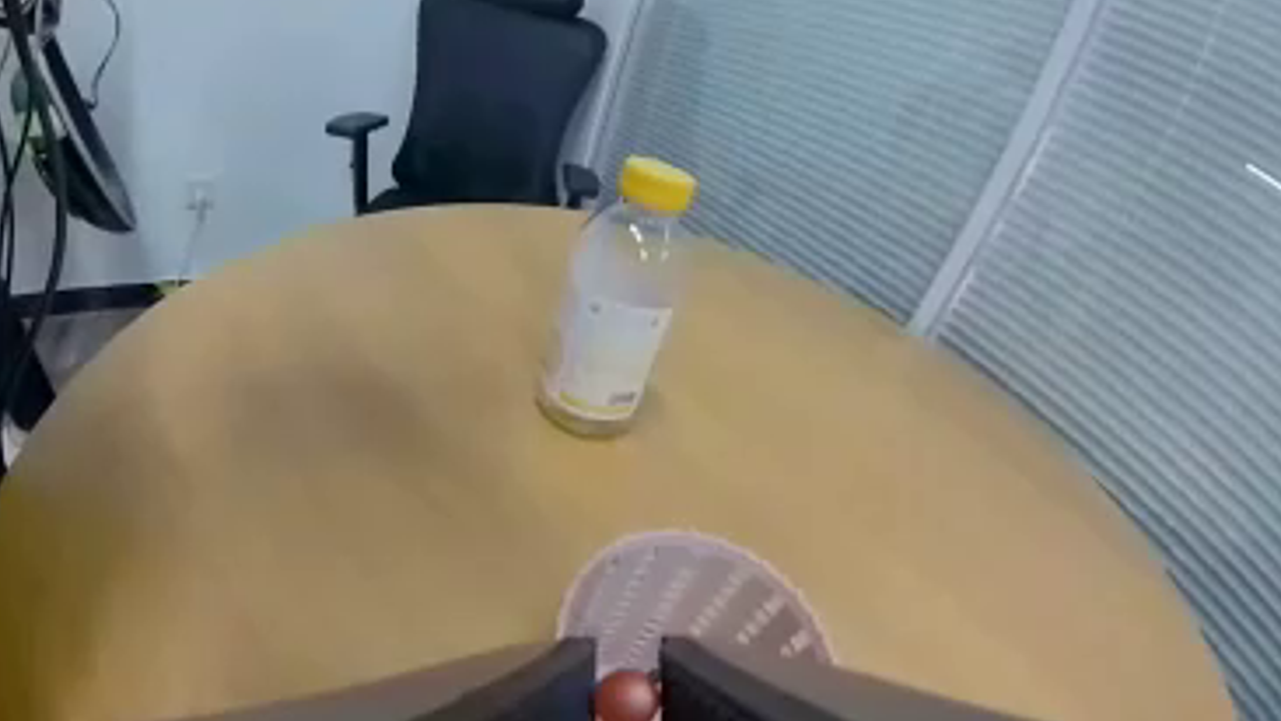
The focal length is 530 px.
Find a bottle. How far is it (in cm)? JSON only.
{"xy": [628, 260], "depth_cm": 29.1}
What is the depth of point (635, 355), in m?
0.32
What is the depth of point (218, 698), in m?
0.16
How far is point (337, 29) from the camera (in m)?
1.18
